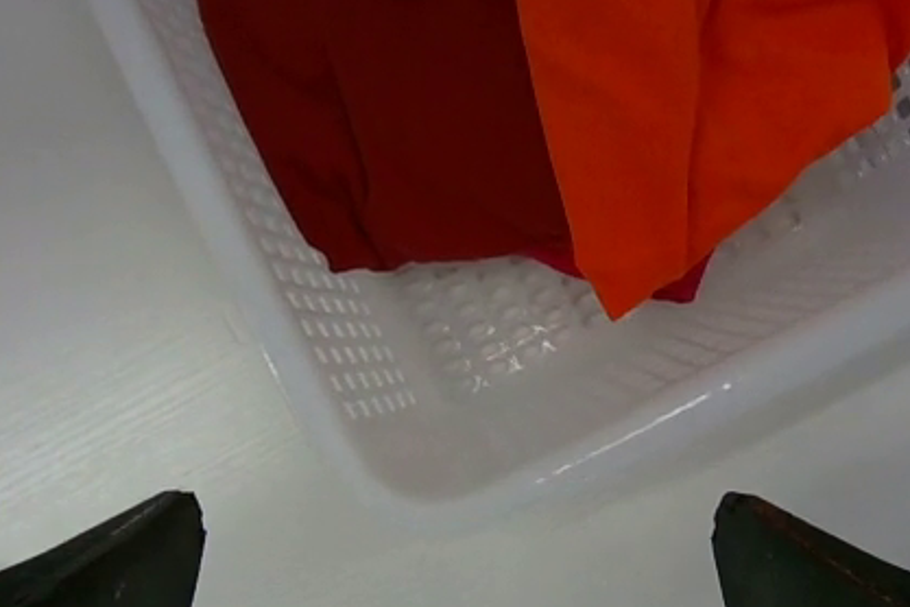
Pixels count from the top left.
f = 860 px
What about the orange cloth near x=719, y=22, within 30 cm of the jaw tips?

Yes

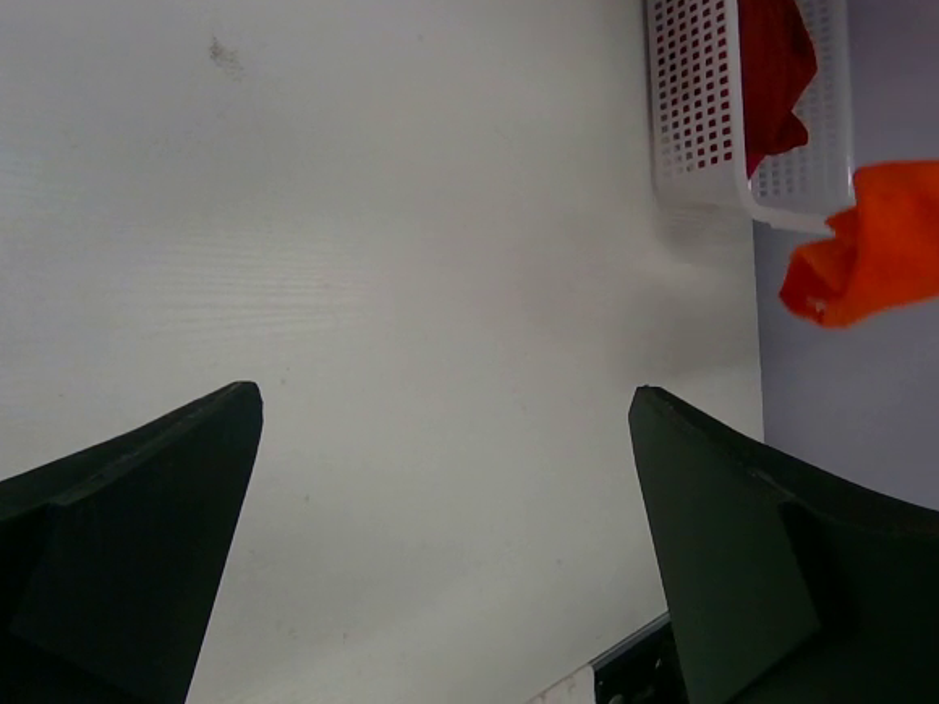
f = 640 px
What about the orange cloth near x=913, y=241, within 23 cm of the jaw tips?

No

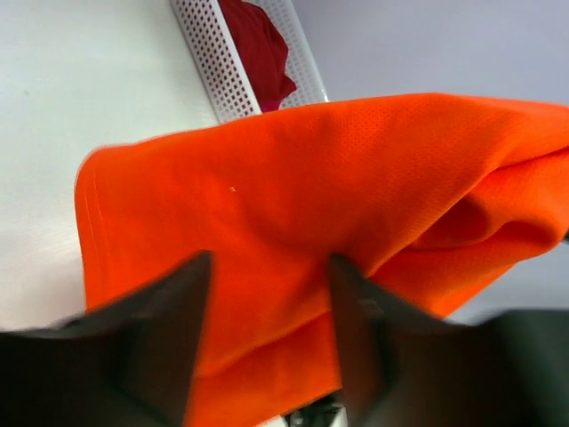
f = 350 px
What about the orange cloth near x=439, y=190, within 6 cm of the jaw tips?

No

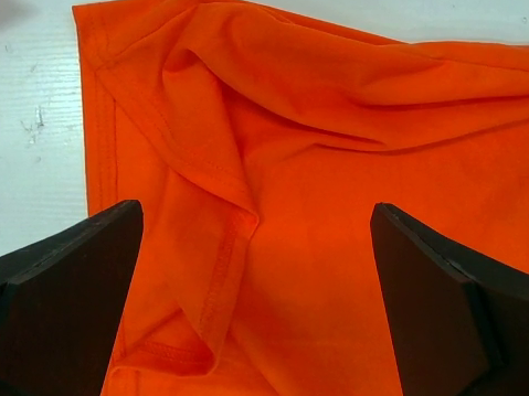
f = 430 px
What about the orange cloth near x=258, y=125, within 8 cm of the jaw tips?

No

